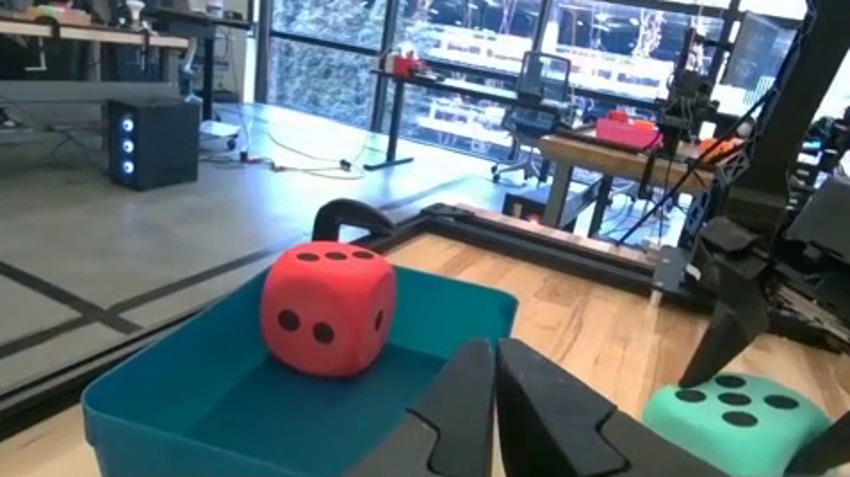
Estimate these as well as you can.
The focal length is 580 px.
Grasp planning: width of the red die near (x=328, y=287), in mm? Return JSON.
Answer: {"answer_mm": 98}
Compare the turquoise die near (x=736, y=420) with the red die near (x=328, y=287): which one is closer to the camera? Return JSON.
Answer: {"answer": "turquoise die"}
